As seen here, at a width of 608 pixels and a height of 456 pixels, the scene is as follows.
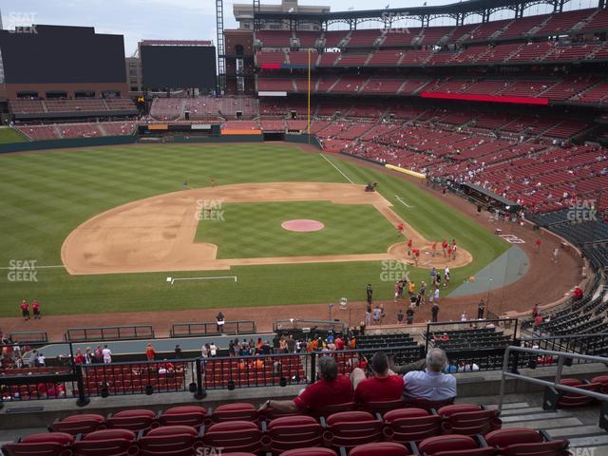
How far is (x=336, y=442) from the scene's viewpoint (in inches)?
234

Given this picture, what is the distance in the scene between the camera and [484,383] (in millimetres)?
9109

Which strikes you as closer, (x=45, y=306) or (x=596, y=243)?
(x=45, y=306)

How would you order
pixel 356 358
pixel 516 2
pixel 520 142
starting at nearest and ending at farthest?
pixel 356 358
pixel 520 142
pixel 516 2

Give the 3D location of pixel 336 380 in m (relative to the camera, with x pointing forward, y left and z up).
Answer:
(6.69, -0.46, -2.16)

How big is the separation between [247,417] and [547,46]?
64626 millimetres

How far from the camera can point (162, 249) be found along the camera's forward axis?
31719 millimetres

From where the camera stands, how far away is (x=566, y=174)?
42969 millimetres

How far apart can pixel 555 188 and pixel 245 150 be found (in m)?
43.6

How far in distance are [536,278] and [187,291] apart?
66.5 feet

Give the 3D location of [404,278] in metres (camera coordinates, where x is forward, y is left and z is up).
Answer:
(27.80, -5.89, -2.99)

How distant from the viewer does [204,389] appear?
8.95 metres

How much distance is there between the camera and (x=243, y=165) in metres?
59.2

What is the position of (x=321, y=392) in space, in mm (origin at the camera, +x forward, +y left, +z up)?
(6648, -247, -2318)

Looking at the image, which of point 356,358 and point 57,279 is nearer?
point 356,358

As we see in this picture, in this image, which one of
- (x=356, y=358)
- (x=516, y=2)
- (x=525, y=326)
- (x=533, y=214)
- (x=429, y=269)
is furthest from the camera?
(x=516, y=2)

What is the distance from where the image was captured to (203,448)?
5.82 m

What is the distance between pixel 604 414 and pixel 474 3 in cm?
7580

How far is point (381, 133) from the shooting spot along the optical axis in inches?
2869

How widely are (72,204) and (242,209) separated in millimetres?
14802

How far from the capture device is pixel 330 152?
231 feet

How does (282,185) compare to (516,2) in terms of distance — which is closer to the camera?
(282,185)

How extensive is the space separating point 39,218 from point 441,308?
30.9 meters
